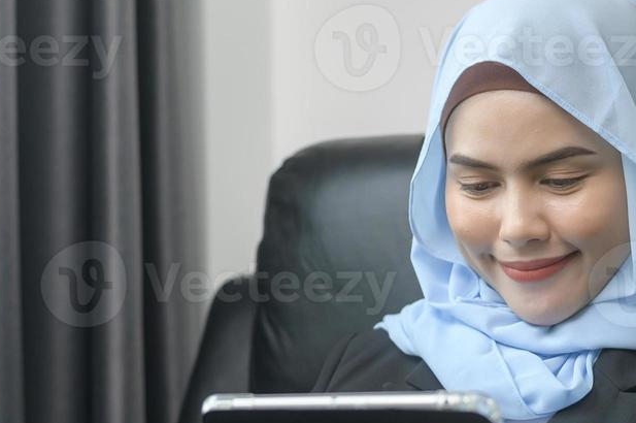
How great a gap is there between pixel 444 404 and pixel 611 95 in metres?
0.50

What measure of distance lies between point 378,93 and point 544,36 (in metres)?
0.90

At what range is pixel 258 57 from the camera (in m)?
2.38

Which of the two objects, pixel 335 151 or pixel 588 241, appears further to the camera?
pixel 335 151

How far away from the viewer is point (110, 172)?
2127 mm

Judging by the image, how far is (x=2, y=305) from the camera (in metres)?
1.92

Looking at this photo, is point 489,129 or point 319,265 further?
point 319,265

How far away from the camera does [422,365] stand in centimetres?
146

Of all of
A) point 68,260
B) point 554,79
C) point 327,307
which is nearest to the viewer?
point 554,79

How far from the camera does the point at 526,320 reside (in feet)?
4.63

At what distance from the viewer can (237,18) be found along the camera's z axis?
2.39 meters

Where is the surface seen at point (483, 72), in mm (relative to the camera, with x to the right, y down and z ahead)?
(163, -136, 1379)

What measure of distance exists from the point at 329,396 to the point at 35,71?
1.22m

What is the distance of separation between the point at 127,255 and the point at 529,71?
962 mm

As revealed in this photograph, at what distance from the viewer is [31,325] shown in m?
2.08

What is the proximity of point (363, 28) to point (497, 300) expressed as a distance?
890 millimetres

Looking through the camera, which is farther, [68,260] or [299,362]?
[68,260]

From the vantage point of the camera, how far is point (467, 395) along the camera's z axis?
951mm

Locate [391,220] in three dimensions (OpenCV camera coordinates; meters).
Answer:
(0.09, 0.01, 1.68)

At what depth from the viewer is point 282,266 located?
1.75m

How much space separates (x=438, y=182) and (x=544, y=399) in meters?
0.31

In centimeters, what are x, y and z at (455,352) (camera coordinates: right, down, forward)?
(14, 14, 141)

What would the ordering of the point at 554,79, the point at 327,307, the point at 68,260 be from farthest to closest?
the point at 68,260
the point at 327,307
the point at 554,79
